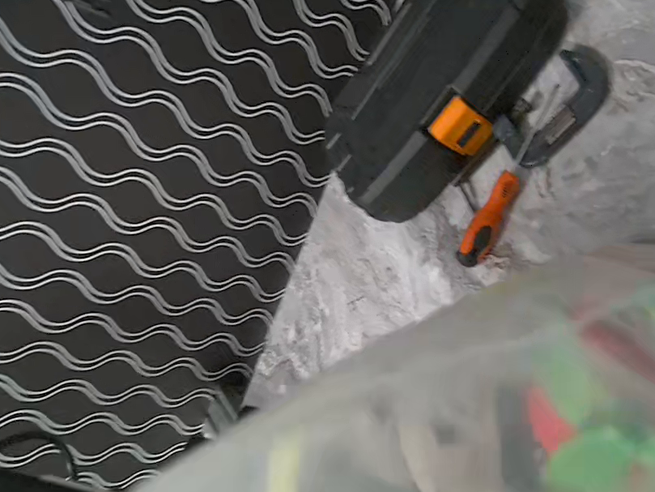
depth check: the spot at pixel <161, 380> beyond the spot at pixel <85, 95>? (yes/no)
Yes

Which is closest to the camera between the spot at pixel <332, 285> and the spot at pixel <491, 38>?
spot at pixel <491, 38>

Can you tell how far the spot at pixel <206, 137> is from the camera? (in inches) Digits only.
26.8

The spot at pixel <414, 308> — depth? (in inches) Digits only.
20.9

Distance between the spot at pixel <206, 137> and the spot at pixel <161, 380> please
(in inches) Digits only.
11.8

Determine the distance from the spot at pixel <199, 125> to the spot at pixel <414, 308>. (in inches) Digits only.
12.5

